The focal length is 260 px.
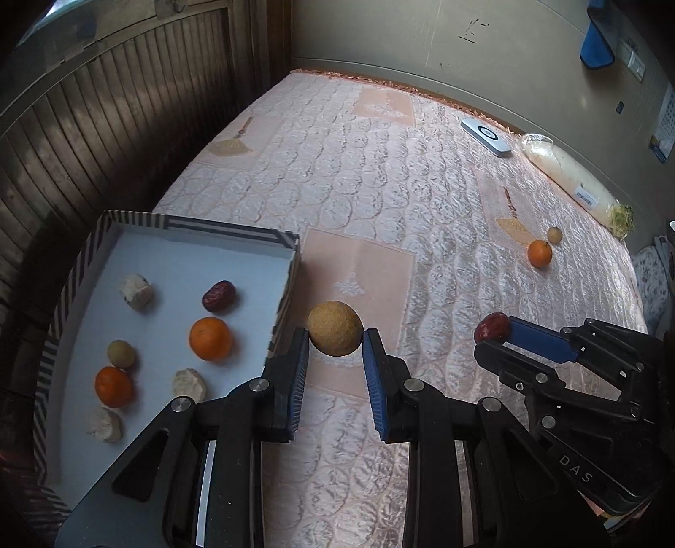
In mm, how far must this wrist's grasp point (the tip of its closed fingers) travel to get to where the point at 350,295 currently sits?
81

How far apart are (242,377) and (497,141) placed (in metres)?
0.50

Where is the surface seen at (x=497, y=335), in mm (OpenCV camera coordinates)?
(100, 37, 134)

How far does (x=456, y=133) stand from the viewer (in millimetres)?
359

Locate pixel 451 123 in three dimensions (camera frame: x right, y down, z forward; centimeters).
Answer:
(21.4, -27.6, 37.9)

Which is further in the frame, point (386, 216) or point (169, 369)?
point (386, 216)

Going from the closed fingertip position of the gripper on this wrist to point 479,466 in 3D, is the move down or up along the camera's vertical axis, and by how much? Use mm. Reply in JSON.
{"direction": "down", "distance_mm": 19}

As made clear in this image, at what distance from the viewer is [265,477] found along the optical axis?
13.8 centimetres

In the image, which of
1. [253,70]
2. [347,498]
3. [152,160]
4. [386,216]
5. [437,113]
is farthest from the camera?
[253,70]

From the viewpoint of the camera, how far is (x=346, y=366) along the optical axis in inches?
7.17

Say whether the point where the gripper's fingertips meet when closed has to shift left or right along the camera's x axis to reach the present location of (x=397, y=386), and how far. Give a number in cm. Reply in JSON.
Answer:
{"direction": "right", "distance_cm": 2.2}

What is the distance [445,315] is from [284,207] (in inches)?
7.13

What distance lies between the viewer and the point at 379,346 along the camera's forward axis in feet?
0.34

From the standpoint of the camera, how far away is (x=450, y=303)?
8.32 inches

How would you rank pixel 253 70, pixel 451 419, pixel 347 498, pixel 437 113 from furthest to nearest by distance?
pixel 253 70, pixel 437 113, pixel 347 498, pixel 451 419

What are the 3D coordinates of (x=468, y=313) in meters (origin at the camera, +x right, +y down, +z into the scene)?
(0.119, 0.034, 0.207)

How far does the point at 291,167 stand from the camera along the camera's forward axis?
27.7cm

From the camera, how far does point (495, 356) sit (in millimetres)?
122

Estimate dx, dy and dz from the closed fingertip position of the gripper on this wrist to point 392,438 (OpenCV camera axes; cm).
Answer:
(1.8, 1.5, -6.4)

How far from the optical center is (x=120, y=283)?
0.630 ft

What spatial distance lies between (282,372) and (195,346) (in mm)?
102

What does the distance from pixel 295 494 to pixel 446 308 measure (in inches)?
7.60

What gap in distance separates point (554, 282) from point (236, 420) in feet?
1.14

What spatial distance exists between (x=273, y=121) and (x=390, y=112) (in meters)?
0.19

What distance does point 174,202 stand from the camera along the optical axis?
245mm

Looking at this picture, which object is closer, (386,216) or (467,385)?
(467,385)

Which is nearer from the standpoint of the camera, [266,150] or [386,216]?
[386,216]
